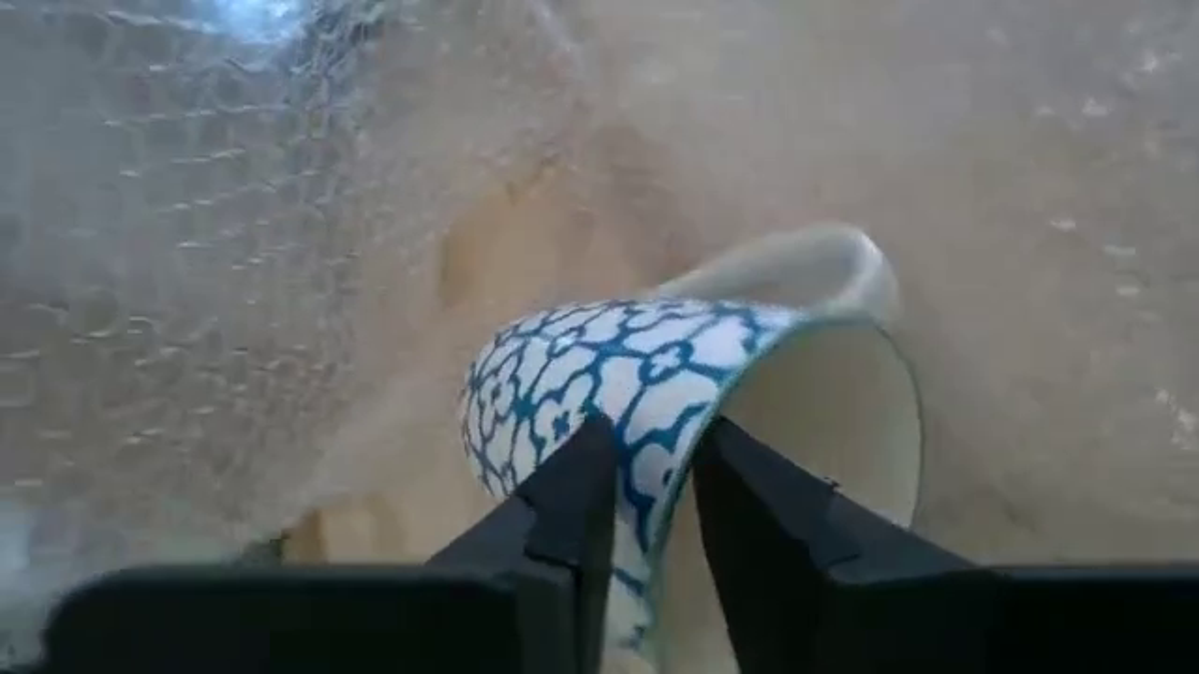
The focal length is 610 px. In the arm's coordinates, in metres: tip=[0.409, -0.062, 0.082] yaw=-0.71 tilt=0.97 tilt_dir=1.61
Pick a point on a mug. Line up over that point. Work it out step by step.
Mug: pixel (654, 405)
Spot straight below the gripper: (838, 473)
Offset right in the image ≈ 0.012 m, ignoring height (the point only appears left of the landing spot because of the viewpoint)
Offset up in the image ≈ 0.003 m
Image right, in the arm's axes = (cos(yaw), sin(yaw)) = (cos(-0.71), sin(-0.71)) = (0.758, -0.652)
Image up, in the arm's axes = (-sin(yaw), cos(yaw)) = (0.652, 0.758)
Move = offset right × image right + offset up × image up = 0.012 × (0.758, -0.652) + 0.003 × (0.652, 0.758) = (0.011, -0.006) m
Target = tip + move = (0.409, -0.062) + (0.011, -0.006) = (0.420, -0.068) m
Length of the move = √(0.011² + (-0.006)²) = 0.013 m
Lined up to begin with (within 0.02 m)? 0.013 < 0.02, so yes
